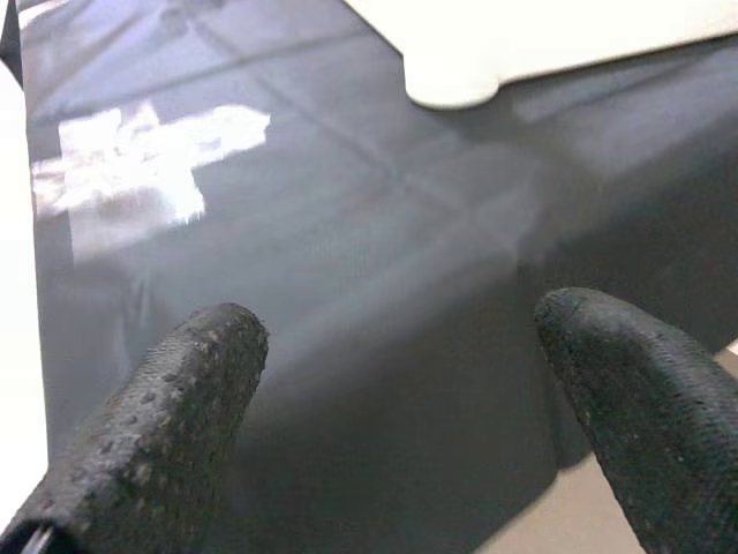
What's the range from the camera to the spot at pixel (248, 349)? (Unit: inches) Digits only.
3.5
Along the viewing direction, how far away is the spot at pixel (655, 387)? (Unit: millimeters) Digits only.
67
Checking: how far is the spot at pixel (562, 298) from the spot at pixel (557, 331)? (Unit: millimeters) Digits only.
7
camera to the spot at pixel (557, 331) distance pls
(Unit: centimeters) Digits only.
9.3
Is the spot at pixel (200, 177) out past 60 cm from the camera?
No
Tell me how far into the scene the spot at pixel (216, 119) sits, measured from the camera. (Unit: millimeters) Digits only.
283
